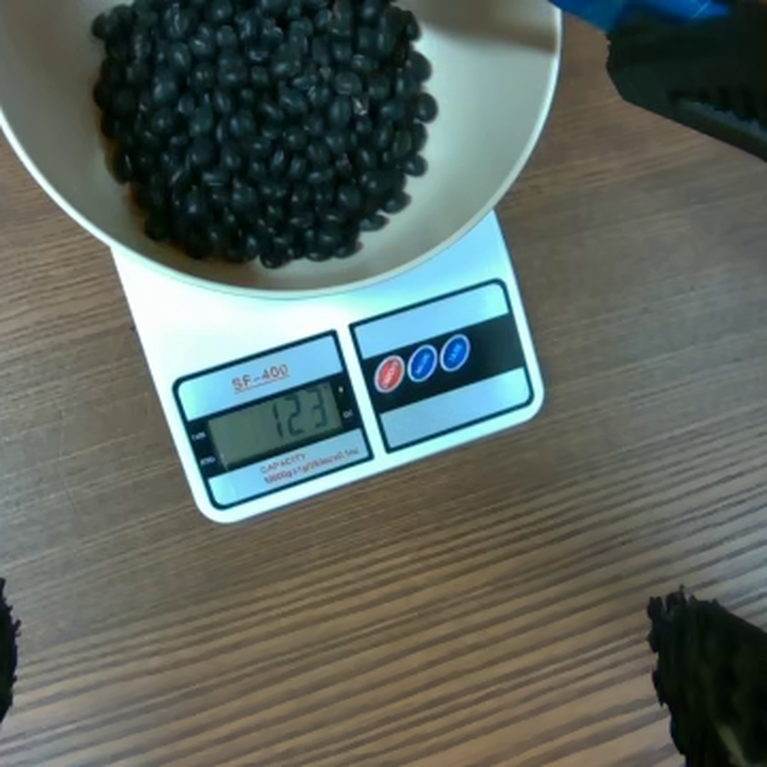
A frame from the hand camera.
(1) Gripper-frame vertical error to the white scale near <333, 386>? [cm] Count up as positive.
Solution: -5.2
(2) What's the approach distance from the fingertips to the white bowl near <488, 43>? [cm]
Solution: 19.3
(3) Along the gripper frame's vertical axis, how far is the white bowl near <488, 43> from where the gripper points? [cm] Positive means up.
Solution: 7.3
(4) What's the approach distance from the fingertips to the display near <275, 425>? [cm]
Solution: 17.2
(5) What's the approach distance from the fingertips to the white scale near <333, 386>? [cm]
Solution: 18.0
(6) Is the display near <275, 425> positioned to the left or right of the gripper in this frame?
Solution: left
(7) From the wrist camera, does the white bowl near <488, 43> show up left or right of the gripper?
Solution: right
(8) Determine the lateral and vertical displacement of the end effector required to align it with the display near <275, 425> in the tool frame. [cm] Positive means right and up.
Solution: (-3.0, -6.4)
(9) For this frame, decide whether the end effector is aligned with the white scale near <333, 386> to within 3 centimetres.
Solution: no
